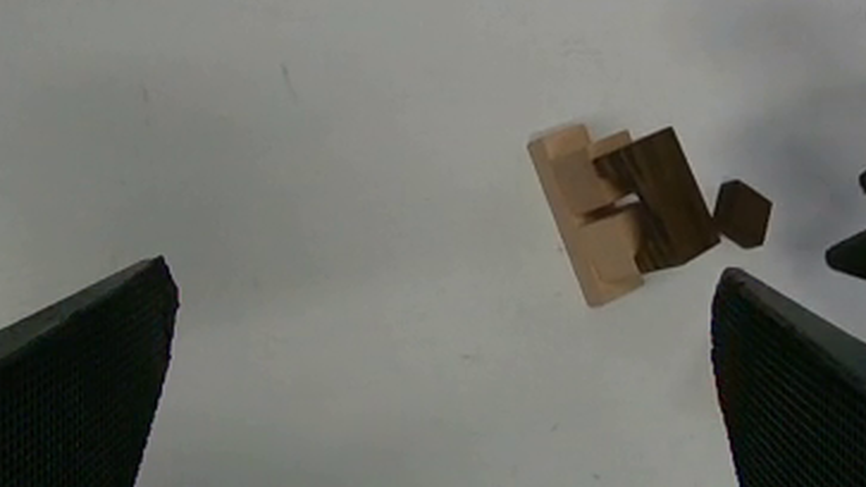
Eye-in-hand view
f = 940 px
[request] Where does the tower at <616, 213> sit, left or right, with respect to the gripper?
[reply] right
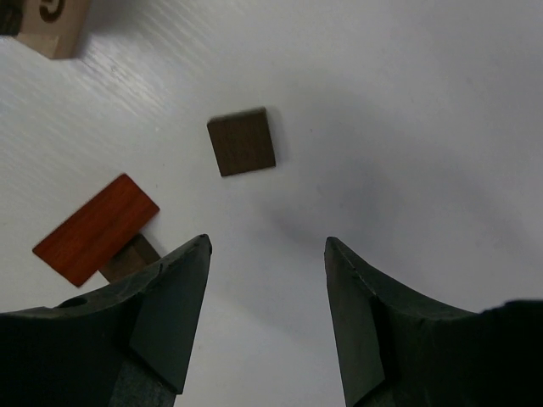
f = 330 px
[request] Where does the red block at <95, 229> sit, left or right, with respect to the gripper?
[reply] left
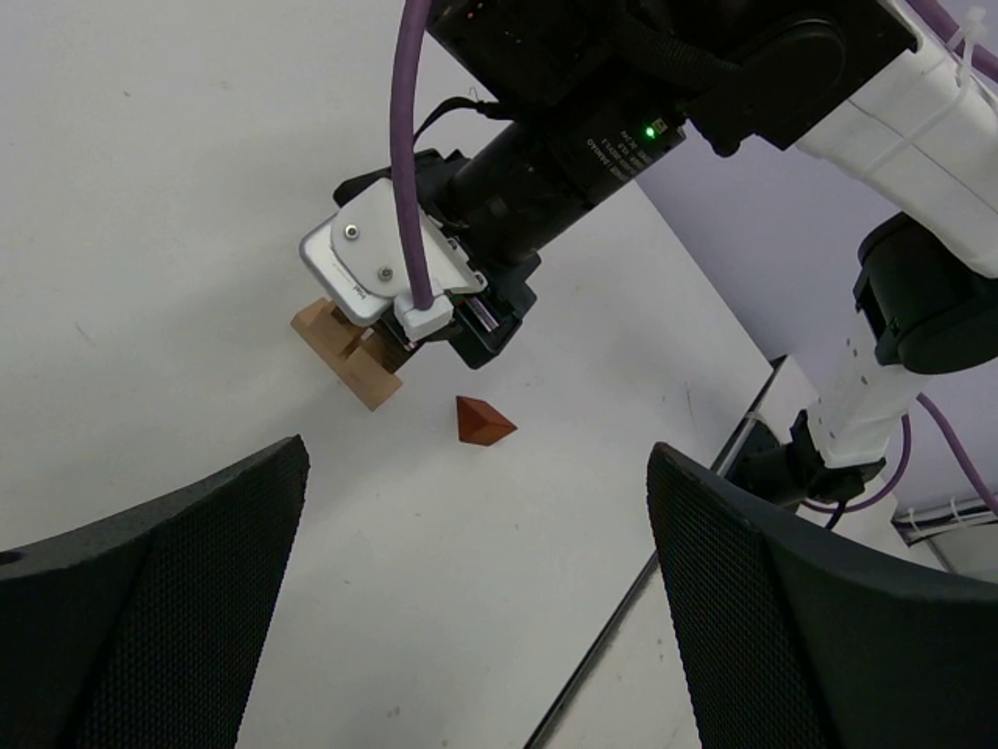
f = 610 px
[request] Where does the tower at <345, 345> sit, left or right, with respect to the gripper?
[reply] left
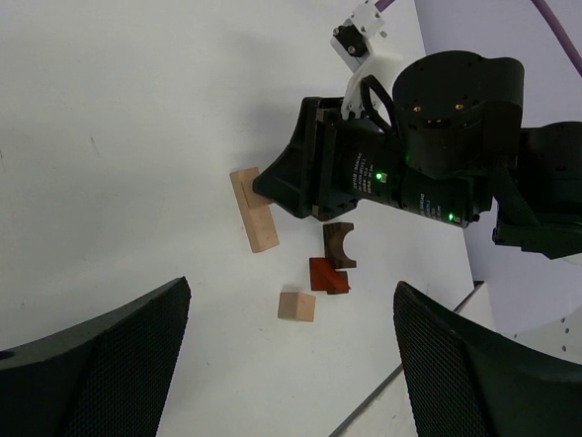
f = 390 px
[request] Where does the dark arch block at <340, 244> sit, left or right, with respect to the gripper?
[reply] right
